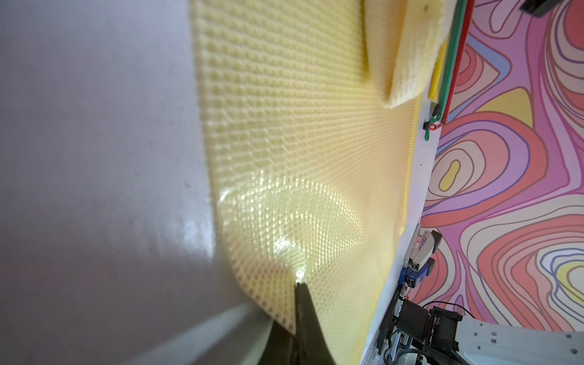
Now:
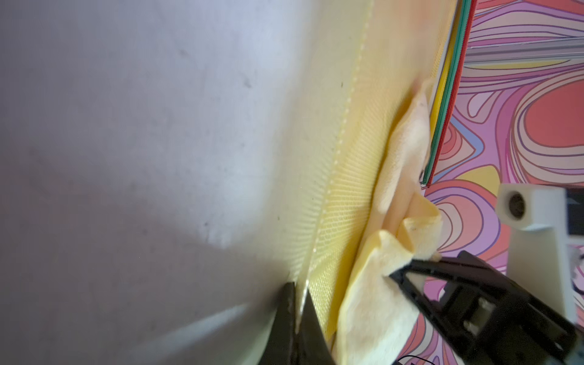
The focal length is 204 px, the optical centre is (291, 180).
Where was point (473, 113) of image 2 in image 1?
[496, 27]
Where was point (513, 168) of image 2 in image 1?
[547, 85]
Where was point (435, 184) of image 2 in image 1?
[451, 122]
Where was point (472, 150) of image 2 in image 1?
[496, 73]
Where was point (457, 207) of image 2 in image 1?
[478, 143]
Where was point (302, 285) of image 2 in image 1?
moved
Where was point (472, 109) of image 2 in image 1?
[496, 22]
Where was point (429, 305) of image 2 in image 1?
moved
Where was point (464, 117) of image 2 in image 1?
[485, 35]
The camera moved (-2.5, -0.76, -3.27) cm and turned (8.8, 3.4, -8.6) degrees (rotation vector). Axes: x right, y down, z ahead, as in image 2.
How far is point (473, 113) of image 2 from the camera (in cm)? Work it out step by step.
Same point in image 1: (496, 27)
Lens distortion: small, but non-square pixels can throw off triangulation
Depth by eye ≈ 62.1 cm
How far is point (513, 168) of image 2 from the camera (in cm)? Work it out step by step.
Same point in image 1: (547, 85)
Lens distortion: small
Corrected for the turn = (547, 85) rotated by (-8.8, -3.4, 8.6) degrees = (516, 159)
Shift in y = 159 − 168 = -9 px, too small to triangulate
Depth by eye ≈ 56.3 cm
